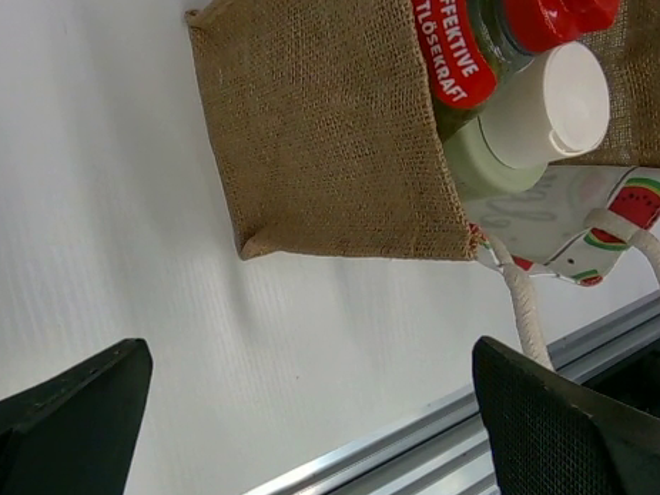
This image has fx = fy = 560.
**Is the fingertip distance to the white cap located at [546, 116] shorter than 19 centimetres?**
Yes

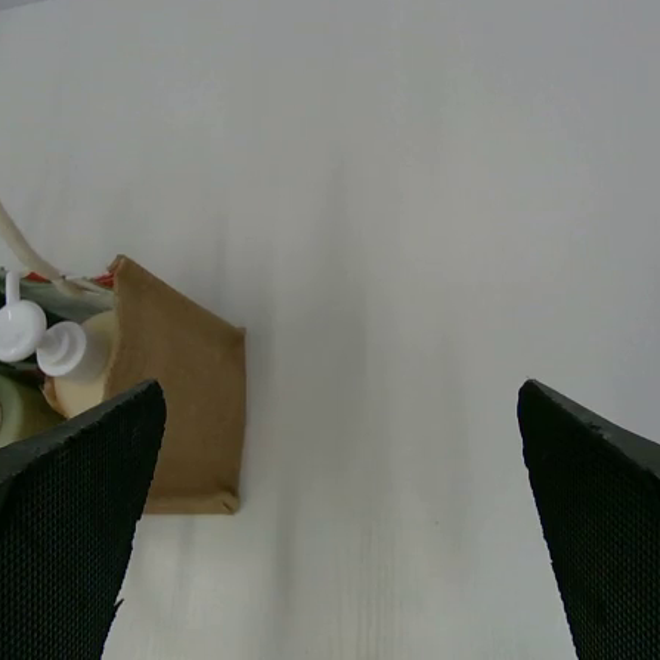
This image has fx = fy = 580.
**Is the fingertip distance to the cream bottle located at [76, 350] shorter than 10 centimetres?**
No

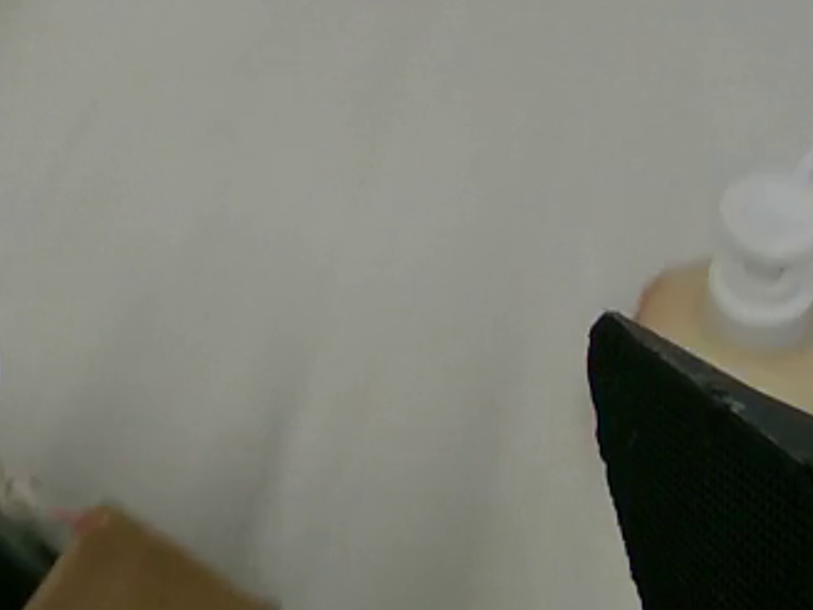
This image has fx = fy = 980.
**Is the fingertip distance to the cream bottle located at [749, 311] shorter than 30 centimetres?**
Yes

